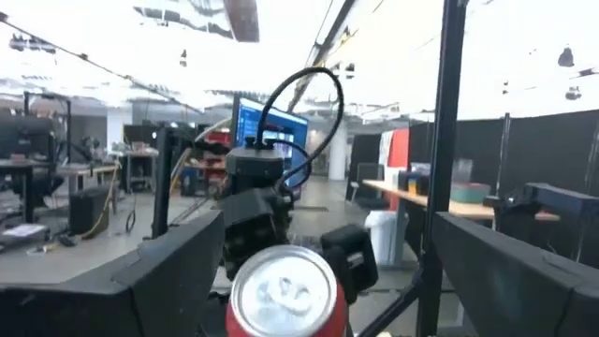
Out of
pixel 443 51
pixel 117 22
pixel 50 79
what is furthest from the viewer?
pixel 50 79

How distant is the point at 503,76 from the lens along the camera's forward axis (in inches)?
138.78

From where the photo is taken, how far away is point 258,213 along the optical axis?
0.240 m

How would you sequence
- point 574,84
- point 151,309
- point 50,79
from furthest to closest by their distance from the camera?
point 50,79 > point 574,84 > point 151,309

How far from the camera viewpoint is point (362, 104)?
5.044m

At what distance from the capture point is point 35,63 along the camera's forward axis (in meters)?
4.445

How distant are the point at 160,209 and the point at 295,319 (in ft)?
3.470

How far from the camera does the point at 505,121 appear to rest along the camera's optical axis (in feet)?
9.612

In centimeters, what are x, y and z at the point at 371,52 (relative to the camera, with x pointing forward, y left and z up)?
(425.1, -97.0, 166.8)

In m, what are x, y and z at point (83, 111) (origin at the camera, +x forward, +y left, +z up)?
(4.881, 3.552, 0.969)

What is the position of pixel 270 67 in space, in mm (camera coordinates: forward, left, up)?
(4892, 519, 1673)

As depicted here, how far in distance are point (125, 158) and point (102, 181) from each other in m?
0.739

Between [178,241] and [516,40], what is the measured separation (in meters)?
4.015

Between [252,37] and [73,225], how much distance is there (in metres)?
3.235

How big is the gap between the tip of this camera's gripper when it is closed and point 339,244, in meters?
0.155

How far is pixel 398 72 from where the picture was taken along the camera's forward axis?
468.8 centimetres

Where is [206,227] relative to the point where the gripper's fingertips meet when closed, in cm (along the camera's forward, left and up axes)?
(-2.0, 3.8, 0.2)

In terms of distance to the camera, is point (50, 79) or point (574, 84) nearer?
point (574, 84)

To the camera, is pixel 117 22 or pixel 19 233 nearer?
pixel 19 233

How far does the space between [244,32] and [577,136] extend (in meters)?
3.547

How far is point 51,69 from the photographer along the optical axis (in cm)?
453.4

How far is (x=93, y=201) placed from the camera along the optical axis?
3.758 m

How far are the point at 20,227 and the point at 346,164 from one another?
461.9 centimetres

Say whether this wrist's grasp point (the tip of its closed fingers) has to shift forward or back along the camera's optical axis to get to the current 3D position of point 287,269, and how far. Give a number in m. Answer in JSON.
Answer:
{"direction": "forward", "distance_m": 0.055}

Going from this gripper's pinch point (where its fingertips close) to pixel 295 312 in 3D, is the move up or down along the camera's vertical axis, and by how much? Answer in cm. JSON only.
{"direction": "down", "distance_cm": 5.0}

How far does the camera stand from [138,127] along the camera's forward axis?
5295mm

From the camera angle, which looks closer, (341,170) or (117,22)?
(117,22)
